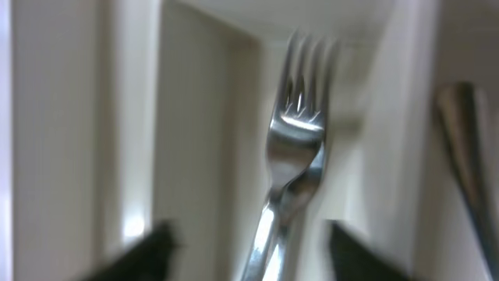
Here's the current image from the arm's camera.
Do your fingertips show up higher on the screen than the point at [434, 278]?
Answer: Yes.
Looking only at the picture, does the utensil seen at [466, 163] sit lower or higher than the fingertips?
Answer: Higher.
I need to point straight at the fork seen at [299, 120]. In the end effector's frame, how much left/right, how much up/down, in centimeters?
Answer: 2.6 cm to the right, then 2.7 cm up.
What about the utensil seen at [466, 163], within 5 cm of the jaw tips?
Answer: No.
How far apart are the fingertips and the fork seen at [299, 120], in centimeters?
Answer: About 6.0 cm.
